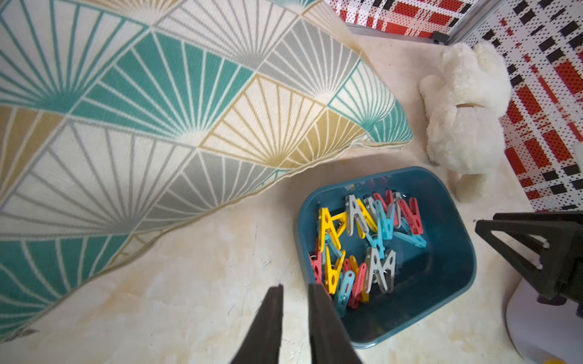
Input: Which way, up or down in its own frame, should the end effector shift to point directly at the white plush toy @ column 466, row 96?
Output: In the gripper's frame, pointing straight at the white plush toy @ column 466, row 96 requires the gripper to move up.
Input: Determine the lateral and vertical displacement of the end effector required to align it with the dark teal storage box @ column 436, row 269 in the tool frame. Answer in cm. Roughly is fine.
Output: Move 22 cm to the right and 18 cm down.
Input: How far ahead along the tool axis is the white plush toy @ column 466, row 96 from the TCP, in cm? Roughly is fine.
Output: 32 cm forward.
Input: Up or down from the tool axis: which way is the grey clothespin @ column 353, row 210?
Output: In the end effector's frame, pointing straight at the grey clothespin @ column 353, row 210 requires the gripper to move down.
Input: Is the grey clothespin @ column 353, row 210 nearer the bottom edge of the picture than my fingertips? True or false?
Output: False.
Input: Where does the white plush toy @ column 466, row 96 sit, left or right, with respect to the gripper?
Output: Right, no doubt.
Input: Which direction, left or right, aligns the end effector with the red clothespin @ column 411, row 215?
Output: Pretty sure it's right.
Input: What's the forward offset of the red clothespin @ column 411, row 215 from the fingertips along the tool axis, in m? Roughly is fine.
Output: 0.21 m in the pointing direction.
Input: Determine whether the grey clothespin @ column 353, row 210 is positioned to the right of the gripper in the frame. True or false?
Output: true
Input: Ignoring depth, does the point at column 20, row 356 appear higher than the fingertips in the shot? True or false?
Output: False.
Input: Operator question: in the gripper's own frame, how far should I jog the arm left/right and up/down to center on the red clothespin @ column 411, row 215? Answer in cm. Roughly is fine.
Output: The in-plane displacement from the gripper axis to the red clothespin @ column 411, row 215 amounts to 19 cm to the right and 11 cm down.
